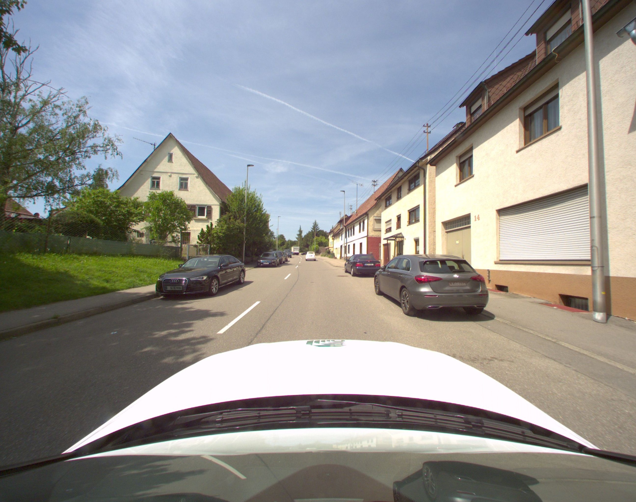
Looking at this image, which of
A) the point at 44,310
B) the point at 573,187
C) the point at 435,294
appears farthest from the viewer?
the point at 573,187

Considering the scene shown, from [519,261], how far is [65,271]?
15.1 m

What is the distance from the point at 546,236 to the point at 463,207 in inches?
163

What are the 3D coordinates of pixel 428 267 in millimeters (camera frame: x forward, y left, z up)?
(5255, -2331, -394)

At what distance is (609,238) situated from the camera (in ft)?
17.2

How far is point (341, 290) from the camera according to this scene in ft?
30.0

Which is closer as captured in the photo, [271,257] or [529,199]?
[529,199]

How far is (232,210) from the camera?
2327 centimetres

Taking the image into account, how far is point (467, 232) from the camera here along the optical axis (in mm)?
10773

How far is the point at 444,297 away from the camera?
5.01m

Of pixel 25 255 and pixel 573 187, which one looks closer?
pixel 573 187

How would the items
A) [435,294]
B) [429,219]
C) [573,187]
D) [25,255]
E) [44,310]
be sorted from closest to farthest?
[435,294] → [44,310] → [573,187] → [25,255] → [429,219]

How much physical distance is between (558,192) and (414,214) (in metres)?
10.5

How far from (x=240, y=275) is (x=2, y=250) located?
7.60 m

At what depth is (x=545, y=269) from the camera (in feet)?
22.1

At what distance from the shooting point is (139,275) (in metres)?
10.4

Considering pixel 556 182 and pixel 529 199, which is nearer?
pixel 556 182

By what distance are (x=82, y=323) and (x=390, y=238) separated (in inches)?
718

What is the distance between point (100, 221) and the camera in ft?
42.7

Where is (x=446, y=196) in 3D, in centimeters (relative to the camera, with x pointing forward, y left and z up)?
(1211, -631, 266)

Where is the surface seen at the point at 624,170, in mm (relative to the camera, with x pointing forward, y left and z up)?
(5008, -6364, 1642)

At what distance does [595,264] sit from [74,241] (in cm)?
1668

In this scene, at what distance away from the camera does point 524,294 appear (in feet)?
24.2
